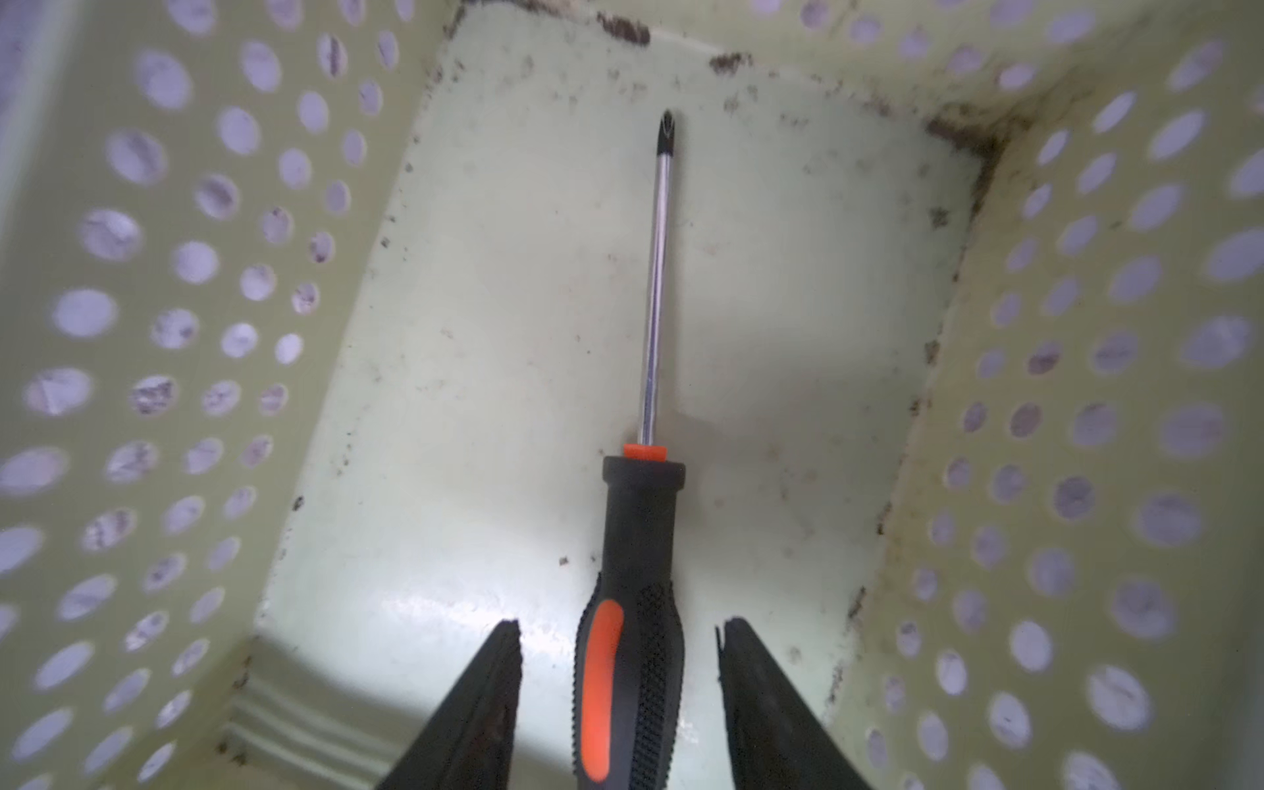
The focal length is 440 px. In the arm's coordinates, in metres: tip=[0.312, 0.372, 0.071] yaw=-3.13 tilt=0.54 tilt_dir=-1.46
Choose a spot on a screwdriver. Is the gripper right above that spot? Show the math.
Screwdriver: pixel (632, 548)
Going straight down, the gripper lands at: (632, 597)
Gap right in the image ≈ 0.000 m
Gap up in the image ≈ 0.012 m
Image right, in the arm's axes = (cos(yaw), sin(yaw)) = (cos(-3.13), sin(-3.13)) = (-1.000, -0.012)
Image up, in the arm's axes = (-sin(yaw), cos(yaw)) = (0.012, -1.000)
Move = gap right × image right + gap up × image up = 0.000 × (-1.000, -0.012) + 0.012 × (0.012, -1.000) = (0.000, -0.012) m
Target = tip + move = (0.312, 0.372) + (0.000, -0.012) = (0.312, 0.360) m
Distance to move = √(0.000² + (-0.012)²) = 0.012 m
Lined up (within 0.02 m)? 0.012 < 0.02, so yes
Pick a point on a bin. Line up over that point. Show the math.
Bin: pixel (205, 286)
Going straight down, the gripper lands at: (632, 597)
Gap right in the image ≈ -0.099 m
Gap up in the image ≈ 0.073 m
Image right, in the arm's axes = (cos(yaw), sin(yaw)) = (cos(-3.13), sin(-3.13)) = (-1.000, -0.012)
Image up, in the arm's axes = (-sin(yaw), cos(yaw)) = (0.012, -1.000)
Move = gap right × image right + gap up × image up = -0.099 × (-1.000, -0.012) + 0.073 × (0.012, -1.000) = (0.100, -0.072) m
Target = tip + move = (0.312, 0.372) + (0.100, -0.072) = (0.412, 0.300) m
Distance to move = √(0.100² + (-0.072)²) = 0.123 m
Lined up already (within 0.02 m)? 0.123 ≥ 0.02, so no
